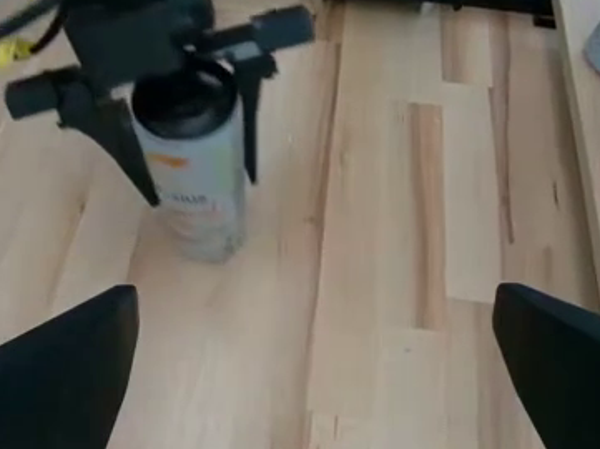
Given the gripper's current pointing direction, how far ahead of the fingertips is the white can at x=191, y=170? About 18.5 centimeters, forward only.
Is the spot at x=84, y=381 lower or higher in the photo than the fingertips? The spot at x=84, y=381 is lower in the photo.
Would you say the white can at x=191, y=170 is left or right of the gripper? It's left for the white can at x=191, y=170.
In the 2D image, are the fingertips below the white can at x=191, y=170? Yes.
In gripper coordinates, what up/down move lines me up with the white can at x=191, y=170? It's 2.7 centimeters down in the gripper's frame.
